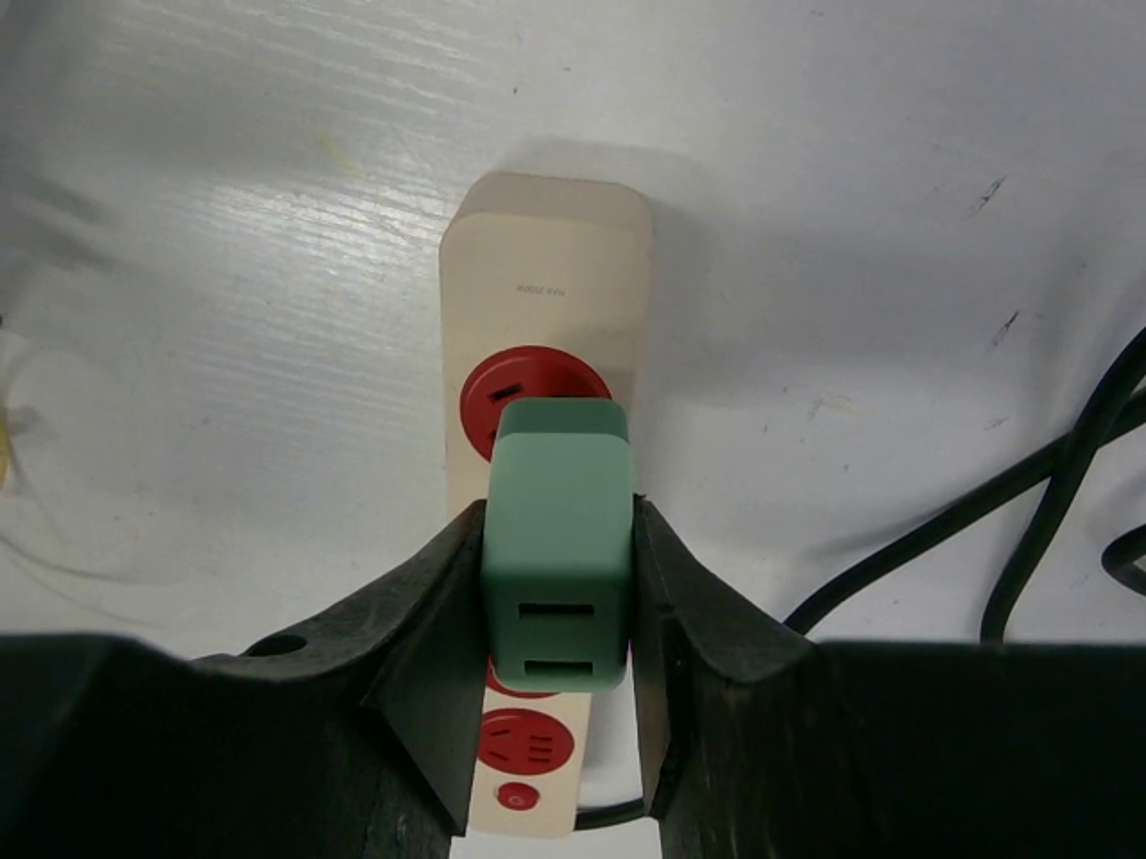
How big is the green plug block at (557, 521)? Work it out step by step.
Real size ≈ 5.5 cm
Endpoints: (555, 692), (560, 400)
Size in pixels = √((560 - 555)² + (692 - 400)²) = 292 px
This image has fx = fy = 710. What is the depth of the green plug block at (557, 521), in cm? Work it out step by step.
Depth = focal length · real size / size in pixels = 710 · 5.5 / 292 = 13.4 cm
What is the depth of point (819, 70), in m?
0.151
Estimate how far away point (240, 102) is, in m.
0.161
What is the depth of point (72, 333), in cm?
19.8
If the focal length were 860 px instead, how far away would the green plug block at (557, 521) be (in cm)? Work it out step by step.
Depth = focal length · real size / size in pixels = 860 · 5.5 / 292 = 16.2 cm
